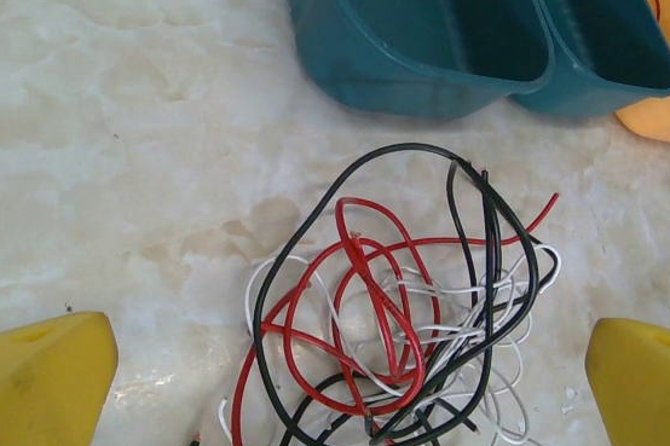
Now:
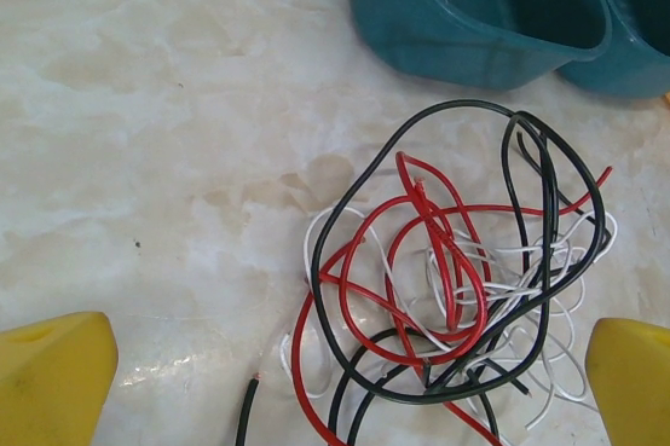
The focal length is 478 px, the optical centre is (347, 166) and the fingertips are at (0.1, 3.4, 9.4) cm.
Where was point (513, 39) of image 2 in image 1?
[454, 78]
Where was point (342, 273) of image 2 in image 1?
[287, 321]
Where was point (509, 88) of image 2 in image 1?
[459, 117]
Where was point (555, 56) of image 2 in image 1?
[498, 90]
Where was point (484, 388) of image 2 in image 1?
[433, 435]
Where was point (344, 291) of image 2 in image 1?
[288, 340]
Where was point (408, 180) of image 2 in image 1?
[345, 235]
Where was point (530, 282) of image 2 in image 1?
[475, 320]
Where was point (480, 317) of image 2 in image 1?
[419, 370]
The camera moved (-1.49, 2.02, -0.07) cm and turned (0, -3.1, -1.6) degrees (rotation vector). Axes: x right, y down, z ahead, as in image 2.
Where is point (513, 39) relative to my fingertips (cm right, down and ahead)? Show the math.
Match in image 1: (454, 78)
Lens distortion: small
Corrected for the turn = (454, 78) rotated by (0, 3.1, 1.6) degrees = (484, 80)
Parallax in y = 80 − 39 = 41 px
Pixels from centre = 80 − 166 = -86 px
Depth = (focal length × move down − pixels from centre × move ahead) ÷ parallax = (478 × 2.02 − (-86) × (-0.07)) ÷ 41 = (965.56 − 6.02) ÷ 41 = 959.54 ÷ 41 = 23.4 cm
Right of the camera = (x − centre x) × depth ÷ focal length = (513 − 347) × 23.4 ÷ 478 = 8.1 cm
Down from the camera = (y − centre y) × depth ÷ focal length = (39 − 166) × 23.4 ÷ 478 = -6.2 cm
From the fingertips = (right, down, depth) − fingertips = (8.1, -6.2, 23.4) − (0.1, 3.4, 9.4) = (8.0, -9.6, 14.0) cm
Between the fingers? no
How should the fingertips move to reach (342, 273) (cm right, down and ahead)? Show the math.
Match in image 1: (287, 321)
Lens distortion: small
Corrected for the turn = (287, 321) rotated by (0, 3.1, 1.6) degrees = (309, 319)
Parallax in y = 319 − 273 = 46 px
Pixels from centre = 319 − 166 = 153 px
Depth = (focal length × move down − pixels from centre × move ahead) ÷ parallax = (478 × 2.02 − 153 × (-0.07)) ÷ 46 = (965.56 − (-10.71)) ÷ 46 = 976.27 ÷ 46 = 21.2 cm
Right of the camera = (x − centre x) × depth ÷ focal length = (342 − 347) × 21.2 ÷ 478 = -0.2 cm
Down from the camera = (y − centre y) × depth ÷ focal length = (273 − 166) × 21.2 ÷ 478 = 4.7 cm
From the fingertips = (right, down, depth) − fingertips = (-0.2, 4.7, 21.2) − (0.1, 3.4, 9.4) = (-0.3, 1.3, 11.8) cm
Between the fingers? no
